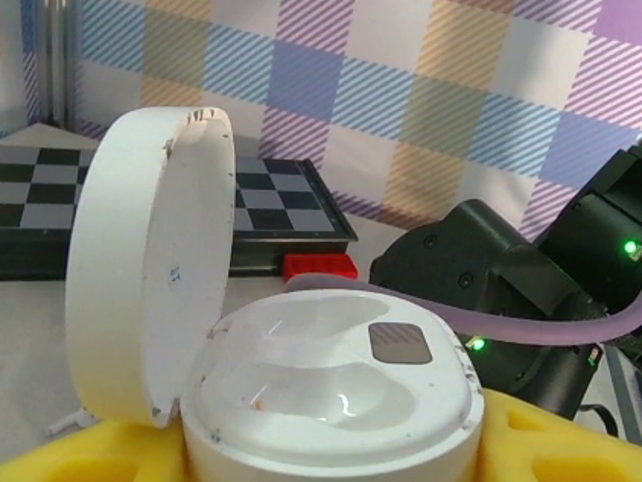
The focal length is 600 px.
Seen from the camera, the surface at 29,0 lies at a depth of 0.73 meters.
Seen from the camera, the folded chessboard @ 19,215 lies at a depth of 0.51 meters.
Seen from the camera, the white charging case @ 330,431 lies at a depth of 0.06 meters.
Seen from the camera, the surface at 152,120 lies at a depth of 0.07 meters.
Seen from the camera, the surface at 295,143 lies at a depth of 0.78 meters.
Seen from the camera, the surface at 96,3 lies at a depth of 0.75 meters.
